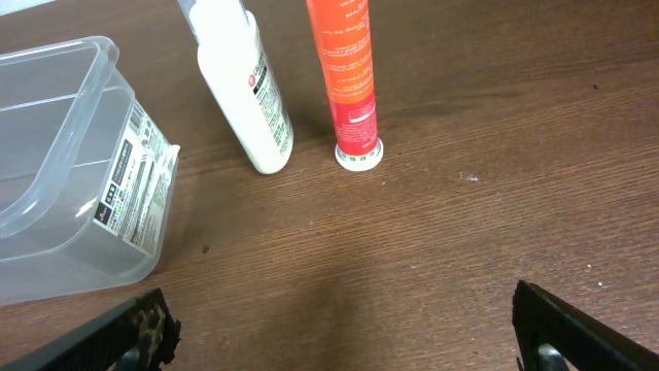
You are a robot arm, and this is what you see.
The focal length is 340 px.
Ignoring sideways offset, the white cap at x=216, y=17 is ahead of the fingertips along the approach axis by 0.108 m.
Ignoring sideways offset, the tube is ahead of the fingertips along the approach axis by 0.090 m.
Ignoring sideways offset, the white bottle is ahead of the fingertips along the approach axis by 0.111 m.
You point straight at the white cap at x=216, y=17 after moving 0.054 m to the left and 0.078 m up.
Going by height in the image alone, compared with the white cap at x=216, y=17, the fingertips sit lower.
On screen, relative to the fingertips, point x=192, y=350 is lower.
